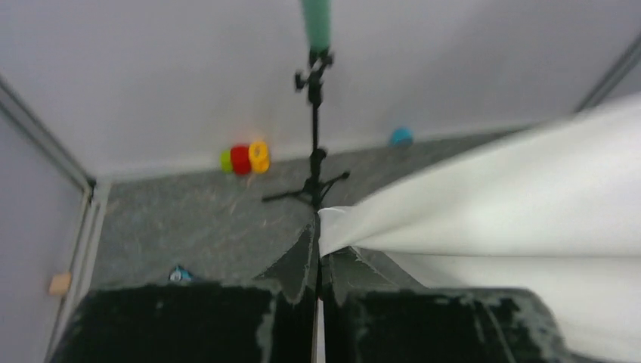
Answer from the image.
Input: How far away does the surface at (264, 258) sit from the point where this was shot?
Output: approximately 592 mm
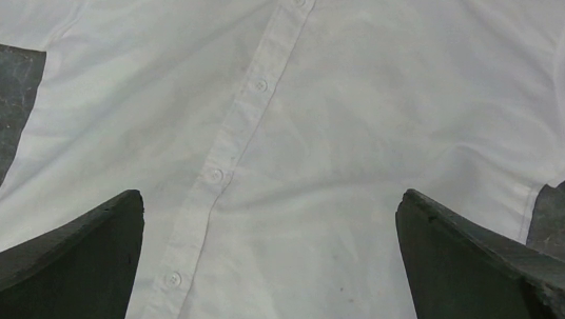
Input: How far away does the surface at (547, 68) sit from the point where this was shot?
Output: approximately 314 mm
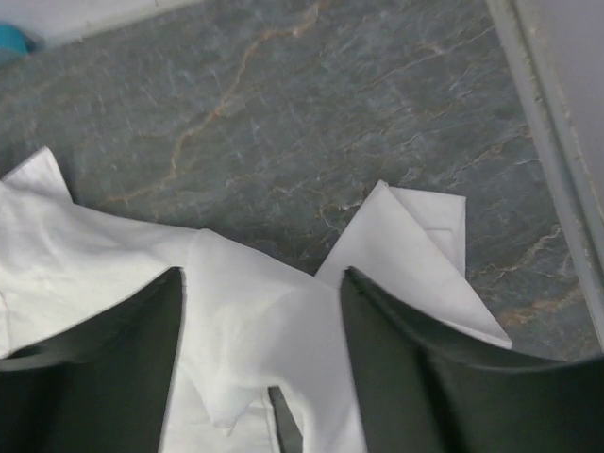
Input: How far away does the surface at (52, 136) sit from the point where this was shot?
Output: approximately 370 mm
